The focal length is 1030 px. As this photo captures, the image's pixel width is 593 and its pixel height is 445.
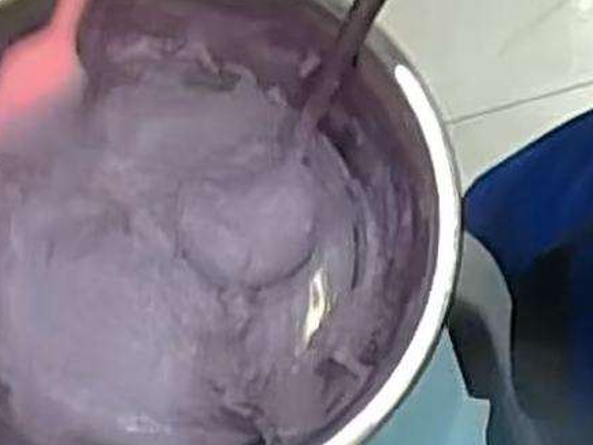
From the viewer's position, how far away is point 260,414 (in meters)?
0.506

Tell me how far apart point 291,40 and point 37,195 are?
162 millimetres

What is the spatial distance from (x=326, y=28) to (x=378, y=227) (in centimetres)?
10.4

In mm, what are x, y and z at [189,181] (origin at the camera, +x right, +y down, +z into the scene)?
(-58, -22, 557)

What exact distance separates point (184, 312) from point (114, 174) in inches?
3.51

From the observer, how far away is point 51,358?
1.752ft

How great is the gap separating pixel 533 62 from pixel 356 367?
1110 millimetres

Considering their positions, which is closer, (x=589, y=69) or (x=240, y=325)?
(x=240, y=325)

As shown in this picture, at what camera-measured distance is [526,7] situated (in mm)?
1517

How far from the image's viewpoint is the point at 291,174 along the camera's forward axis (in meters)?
0.540

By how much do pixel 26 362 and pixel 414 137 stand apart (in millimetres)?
229

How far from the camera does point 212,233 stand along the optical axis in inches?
20.86

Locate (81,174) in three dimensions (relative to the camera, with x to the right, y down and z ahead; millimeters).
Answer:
(-119, -26, 571)

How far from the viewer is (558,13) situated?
1.522m

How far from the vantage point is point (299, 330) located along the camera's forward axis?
1.802 feet

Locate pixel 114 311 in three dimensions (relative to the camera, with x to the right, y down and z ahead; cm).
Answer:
(-9.7, 4.8, 54.5)

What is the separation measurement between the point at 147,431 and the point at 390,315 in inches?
5.58

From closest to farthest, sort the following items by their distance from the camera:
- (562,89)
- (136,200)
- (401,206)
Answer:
(401,206) < (136,200) < (562,89)

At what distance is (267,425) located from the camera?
19.77 inches

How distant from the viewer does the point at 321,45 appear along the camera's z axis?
20.24 inches

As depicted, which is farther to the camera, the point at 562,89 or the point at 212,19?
the point at 562,89

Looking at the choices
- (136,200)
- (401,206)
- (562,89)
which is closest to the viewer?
(401,206)

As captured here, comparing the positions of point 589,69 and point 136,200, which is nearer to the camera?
point 136,200
